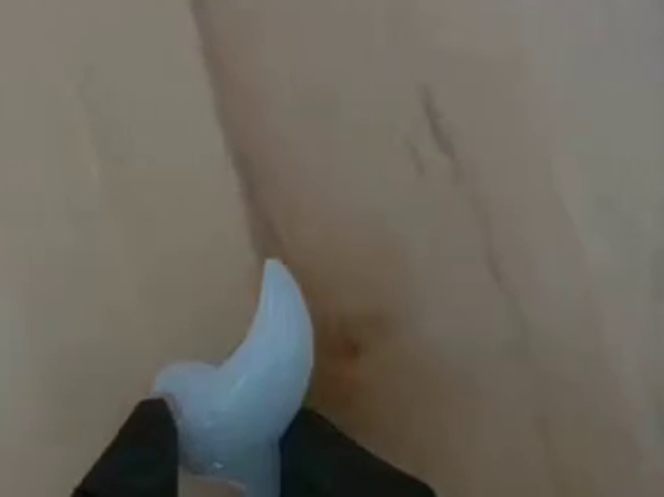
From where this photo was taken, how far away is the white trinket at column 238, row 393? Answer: About 3.8 in from the camera.
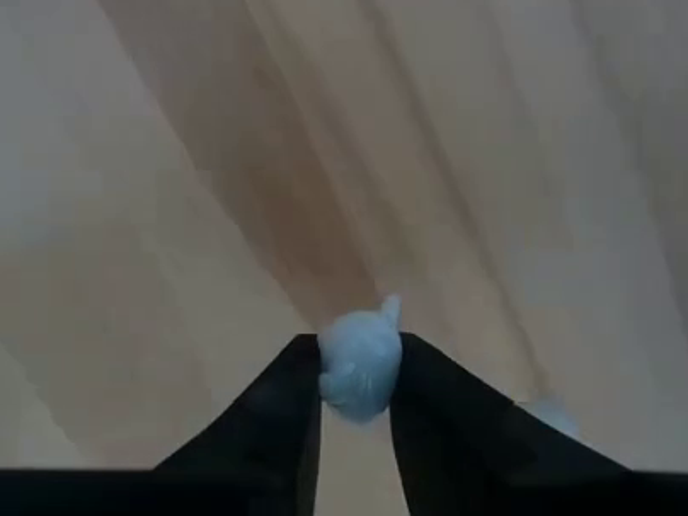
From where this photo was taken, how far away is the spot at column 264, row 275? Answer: About 5.0 in from the camera.
